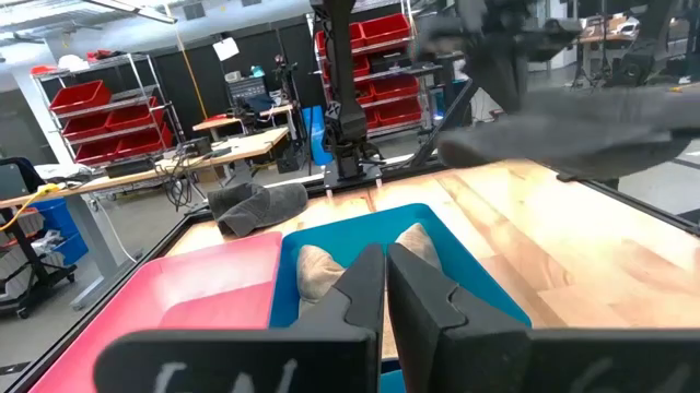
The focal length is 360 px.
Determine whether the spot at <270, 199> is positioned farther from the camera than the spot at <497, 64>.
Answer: Yes
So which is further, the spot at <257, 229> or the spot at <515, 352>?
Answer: Looks like the spot at <257, 229>.
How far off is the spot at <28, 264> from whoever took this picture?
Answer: Around 241.5 cm.
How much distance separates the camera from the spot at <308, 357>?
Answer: I'd estimate 3.3 cm.
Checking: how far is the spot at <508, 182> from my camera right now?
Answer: About 62.7 cm from the camera.
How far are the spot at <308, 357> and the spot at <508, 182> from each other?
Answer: It's about 65.8 cm.
